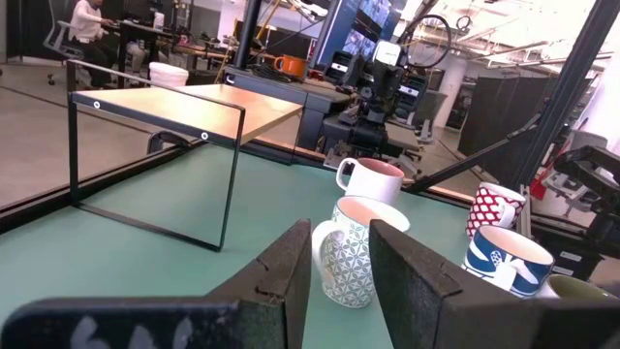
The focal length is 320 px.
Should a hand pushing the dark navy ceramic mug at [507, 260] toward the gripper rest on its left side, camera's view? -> no
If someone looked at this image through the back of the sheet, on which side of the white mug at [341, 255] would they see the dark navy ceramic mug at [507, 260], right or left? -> left
